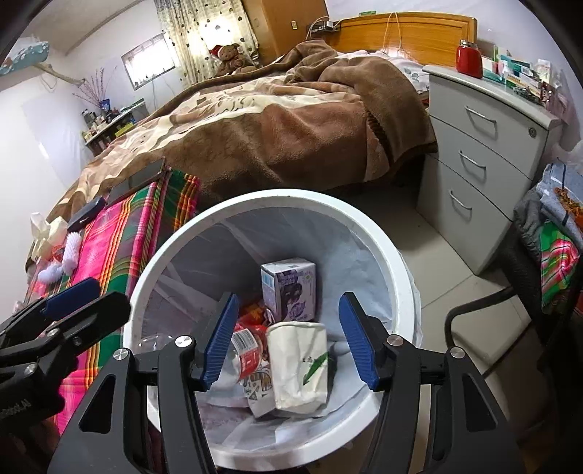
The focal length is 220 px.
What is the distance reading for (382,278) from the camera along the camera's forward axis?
0.15m

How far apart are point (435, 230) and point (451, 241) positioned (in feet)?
0.29

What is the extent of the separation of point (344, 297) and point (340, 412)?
0.282 feet

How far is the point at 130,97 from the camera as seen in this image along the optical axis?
5.659 feet

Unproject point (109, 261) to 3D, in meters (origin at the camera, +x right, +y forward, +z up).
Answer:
(-0.242, 0.238, -0.027)

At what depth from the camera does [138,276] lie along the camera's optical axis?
0.23m

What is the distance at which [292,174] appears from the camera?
56.6cm

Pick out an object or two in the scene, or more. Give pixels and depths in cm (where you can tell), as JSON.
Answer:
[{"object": "purple carton", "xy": [289, 288], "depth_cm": 22.4}, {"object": "crumpled white paper cup", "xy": [299, 368], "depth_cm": 17.8}, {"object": "grey drawer cabinet", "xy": [480, 164]}, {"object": "red label", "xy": [246, 351], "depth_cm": 18.6}]

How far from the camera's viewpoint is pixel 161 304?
0.659ft

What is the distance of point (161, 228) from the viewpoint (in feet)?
1.04

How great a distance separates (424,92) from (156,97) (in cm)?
264.3

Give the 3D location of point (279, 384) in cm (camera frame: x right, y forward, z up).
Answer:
(-0.5, 17.0, -12.6)

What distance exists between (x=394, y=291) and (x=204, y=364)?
11.7cm

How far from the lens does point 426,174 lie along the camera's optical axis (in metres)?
0.64

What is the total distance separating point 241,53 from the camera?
173.6cm

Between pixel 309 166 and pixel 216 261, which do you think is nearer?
pixel 216 261

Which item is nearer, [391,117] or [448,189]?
[391,117]

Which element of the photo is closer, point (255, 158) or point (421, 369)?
point (421, 369)
